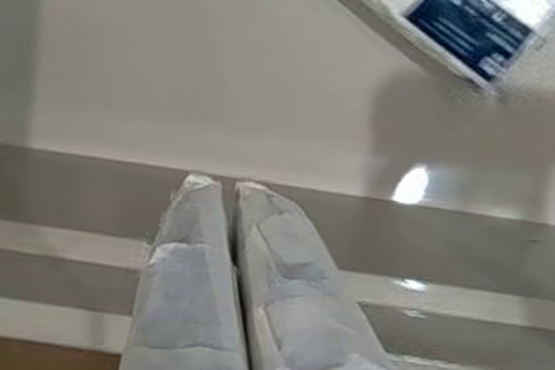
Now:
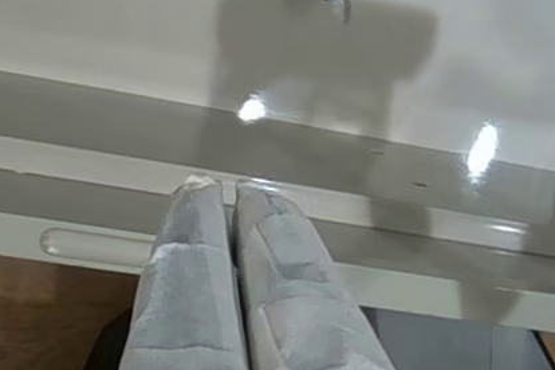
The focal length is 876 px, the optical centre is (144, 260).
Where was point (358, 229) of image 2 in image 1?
[510, 329]
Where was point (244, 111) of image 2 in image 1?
[398, 198]
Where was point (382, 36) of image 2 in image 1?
[540, 123]
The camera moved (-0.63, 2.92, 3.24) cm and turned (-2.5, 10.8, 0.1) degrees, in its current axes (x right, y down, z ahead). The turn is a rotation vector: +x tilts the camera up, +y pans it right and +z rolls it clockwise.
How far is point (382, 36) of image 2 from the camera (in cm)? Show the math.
Match in image 1: (540, 123)
Lens distortion: small
Corrected for the turn = (540, 123) rotated by (2.5, -10.8, -0.1) degrees = (357, 93)
Shift in y = 93 - 36 = 57 px
Pixels from centre = 93 - 260 = -167 px
Depth = (focal length * move down - pixels from centre * move ahead) / shift = (876 * 2.92 - (-167) * 3.24) / 57 = (2557.92 - (-541.08)) / 57 = 3099 / 57 = 54.4 cm
